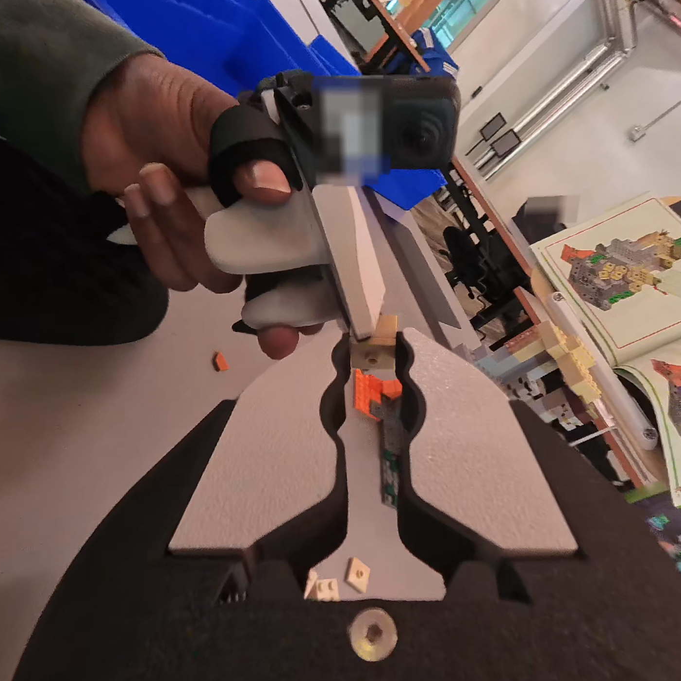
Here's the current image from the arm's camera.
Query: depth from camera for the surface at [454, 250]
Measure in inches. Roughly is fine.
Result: Approximately 99 in
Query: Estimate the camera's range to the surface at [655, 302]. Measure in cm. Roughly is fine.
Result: Approximately 44 cm
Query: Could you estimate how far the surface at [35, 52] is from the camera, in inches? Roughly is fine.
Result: Approximately 7 in
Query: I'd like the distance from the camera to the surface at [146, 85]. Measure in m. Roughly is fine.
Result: Approximately 0.17 m
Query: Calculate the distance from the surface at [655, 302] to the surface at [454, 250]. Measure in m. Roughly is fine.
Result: Approximately 2.17 m
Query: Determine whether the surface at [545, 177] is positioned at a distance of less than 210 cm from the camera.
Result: No
